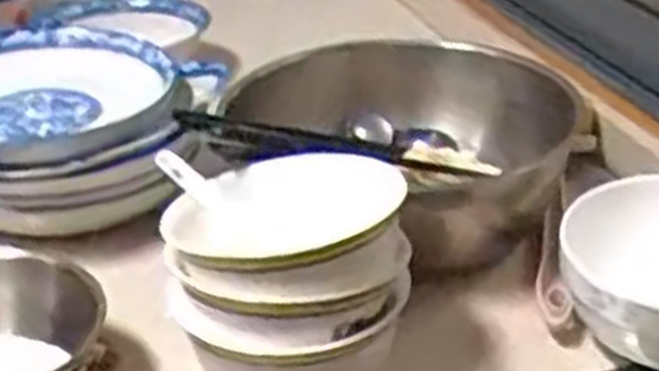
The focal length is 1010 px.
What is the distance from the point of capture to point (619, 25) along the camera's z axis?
30.09 inches

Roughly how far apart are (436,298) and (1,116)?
0.31m

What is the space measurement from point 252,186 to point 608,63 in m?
0.37

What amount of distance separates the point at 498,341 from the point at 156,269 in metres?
0.22

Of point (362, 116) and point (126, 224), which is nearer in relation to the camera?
point (126, 224)

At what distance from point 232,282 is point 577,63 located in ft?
1.49

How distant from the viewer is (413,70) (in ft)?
2.38

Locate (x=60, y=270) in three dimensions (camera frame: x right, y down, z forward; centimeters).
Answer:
(-14.1, 4.5, 54.9)

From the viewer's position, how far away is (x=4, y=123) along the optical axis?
681 millimetres

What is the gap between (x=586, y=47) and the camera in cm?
80.7

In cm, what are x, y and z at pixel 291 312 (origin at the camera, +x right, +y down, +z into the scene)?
(-1.7, 5.8, 46.1)

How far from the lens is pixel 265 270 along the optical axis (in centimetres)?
45.4

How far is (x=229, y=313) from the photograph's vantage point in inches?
18.55

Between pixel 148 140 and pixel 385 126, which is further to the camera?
pixel 385 126

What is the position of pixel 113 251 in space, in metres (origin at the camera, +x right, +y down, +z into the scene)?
(-0.133, 0.040, 0.640)

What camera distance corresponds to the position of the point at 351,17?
114.6 cm

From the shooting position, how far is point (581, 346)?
21.29 inches

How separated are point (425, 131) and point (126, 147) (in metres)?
0.22

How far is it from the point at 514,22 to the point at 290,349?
1.694 ft

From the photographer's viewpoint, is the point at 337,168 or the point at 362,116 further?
the point at 362,116

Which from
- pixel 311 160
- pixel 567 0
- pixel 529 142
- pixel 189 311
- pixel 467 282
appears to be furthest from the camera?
pixel 567 0

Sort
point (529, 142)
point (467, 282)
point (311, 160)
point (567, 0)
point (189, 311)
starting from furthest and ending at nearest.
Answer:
point (567, 0), point (529, 142), point (467, 282), point (311, 160), point (189, 311)

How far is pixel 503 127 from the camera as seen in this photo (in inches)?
27.75
